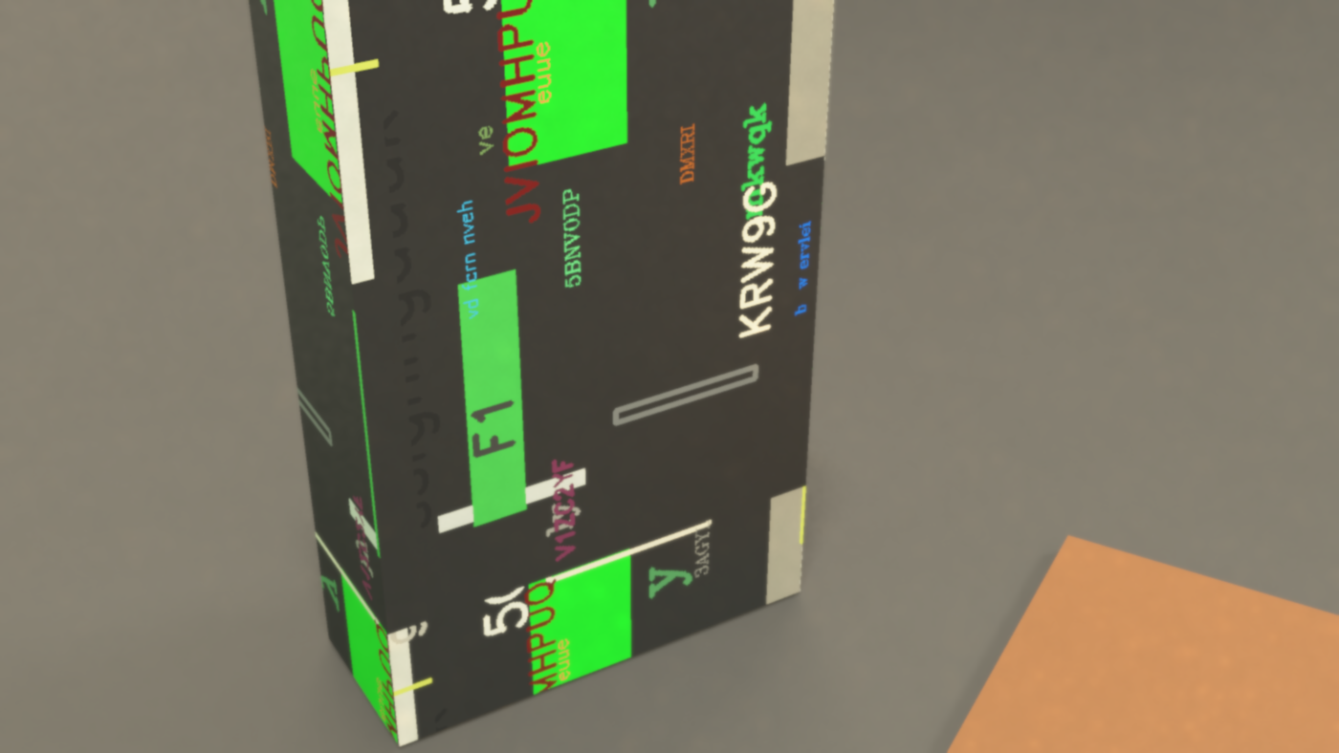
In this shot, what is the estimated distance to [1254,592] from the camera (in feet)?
1.252

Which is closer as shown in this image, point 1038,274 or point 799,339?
point 799,339

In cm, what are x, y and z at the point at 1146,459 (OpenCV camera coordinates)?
(11.5, 2.0, 43.1)

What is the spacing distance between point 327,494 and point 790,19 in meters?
0.125

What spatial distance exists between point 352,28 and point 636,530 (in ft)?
0.407

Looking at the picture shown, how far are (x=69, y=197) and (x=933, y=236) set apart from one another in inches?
10.38

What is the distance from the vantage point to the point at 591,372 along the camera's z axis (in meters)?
0.326

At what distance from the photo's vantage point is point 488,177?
0.294m

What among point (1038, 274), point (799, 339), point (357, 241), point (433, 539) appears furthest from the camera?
point (1038, 274)

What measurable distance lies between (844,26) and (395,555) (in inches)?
15.86

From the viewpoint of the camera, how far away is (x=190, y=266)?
510 millimetres

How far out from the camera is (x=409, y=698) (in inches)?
13.41

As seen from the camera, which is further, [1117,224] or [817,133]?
[1117,224]

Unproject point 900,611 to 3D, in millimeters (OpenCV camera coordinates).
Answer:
(50, 50, 382)

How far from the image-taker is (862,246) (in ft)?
1.714

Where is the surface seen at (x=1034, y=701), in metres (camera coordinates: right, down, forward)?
(0.072, 0.064, 0.352)

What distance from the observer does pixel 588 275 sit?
31.5 centimetres

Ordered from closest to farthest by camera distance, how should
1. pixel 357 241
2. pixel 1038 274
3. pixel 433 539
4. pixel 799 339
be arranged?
pixel 357 241 → pixel 433 539 → pixel 799 339 → pixel 1038 274

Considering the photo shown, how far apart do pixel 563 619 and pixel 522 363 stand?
0.062 m

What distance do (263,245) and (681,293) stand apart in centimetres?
22.9

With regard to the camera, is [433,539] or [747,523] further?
[747,523]

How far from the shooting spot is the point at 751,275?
1.100 feet

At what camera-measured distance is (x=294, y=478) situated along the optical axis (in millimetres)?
422
